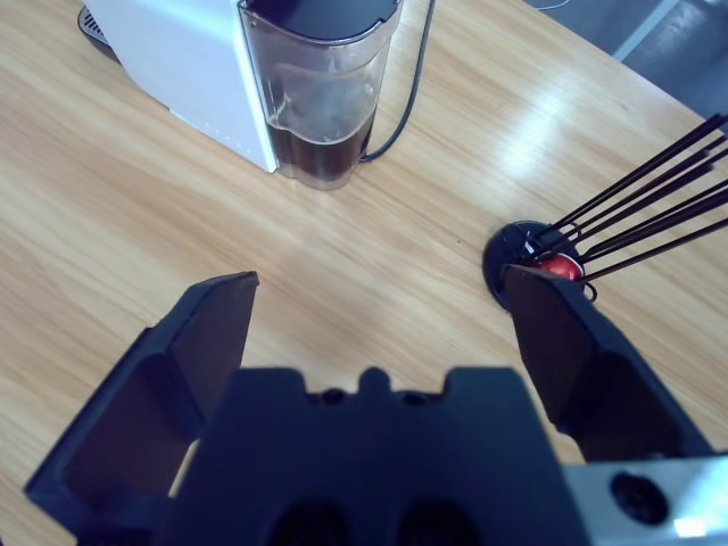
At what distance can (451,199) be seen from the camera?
0.368 metres

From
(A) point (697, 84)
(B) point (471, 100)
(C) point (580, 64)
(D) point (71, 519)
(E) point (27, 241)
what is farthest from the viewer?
(A) point (697, 84)

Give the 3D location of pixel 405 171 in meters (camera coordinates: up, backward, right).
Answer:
(0.128, -0.368, 0.035)

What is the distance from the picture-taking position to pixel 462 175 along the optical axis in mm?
377

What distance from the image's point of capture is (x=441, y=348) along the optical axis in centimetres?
32.7

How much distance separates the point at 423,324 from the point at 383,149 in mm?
193

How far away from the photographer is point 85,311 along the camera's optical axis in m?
0.288

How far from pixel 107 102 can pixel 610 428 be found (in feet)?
1.542

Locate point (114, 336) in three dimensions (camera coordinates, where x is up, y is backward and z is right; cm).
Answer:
(-4.0, -28.7, -22.2)

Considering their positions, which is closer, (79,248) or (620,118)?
(79,248)

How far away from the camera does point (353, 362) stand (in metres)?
0.312

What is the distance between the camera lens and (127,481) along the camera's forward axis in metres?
0.065

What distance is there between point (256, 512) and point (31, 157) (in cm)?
44.0

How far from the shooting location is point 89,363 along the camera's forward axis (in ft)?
0.916

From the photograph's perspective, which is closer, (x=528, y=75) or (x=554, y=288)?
(x=554, y=288)

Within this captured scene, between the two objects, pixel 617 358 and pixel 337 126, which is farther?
pixel 337 126

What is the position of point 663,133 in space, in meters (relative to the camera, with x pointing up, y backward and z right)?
(0.206, -0.438, 0.384)

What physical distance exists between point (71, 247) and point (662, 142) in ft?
2.235

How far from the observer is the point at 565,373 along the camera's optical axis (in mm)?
88

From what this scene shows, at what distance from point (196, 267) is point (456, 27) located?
431mm

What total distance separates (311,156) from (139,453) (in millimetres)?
272

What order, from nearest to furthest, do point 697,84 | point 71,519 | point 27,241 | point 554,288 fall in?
point 71,519 → point 554,288 → point 27,241 → point 697,84

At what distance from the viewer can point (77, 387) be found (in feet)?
0.898
